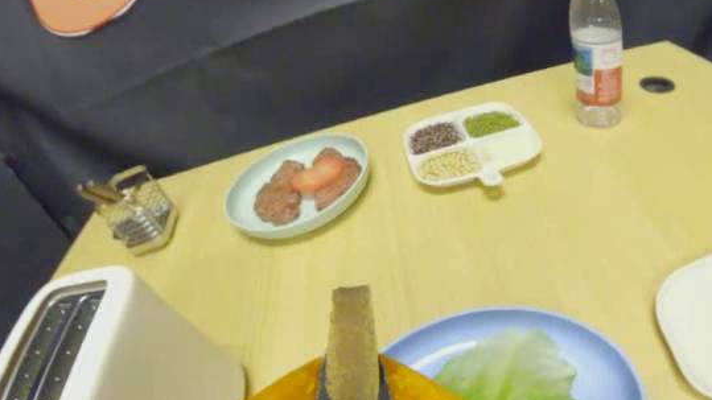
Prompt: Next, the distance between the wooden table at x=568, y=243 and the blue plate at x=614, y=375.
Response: The distance is about 16.8cm.

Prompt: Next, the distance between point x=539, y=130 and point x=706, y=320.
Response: The distance is about 37.7cm.

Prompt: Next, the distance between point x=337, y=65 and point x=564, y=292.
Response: The distance is about 62.0cm.

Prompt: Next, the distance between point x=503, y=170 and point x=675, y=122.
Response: The distance is about 27.5cm.

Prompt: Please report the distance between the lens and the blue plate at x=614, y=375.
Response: That's 21.5cm.

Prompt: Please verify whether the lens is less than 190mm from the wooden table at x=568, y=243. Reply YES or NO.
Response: NO.

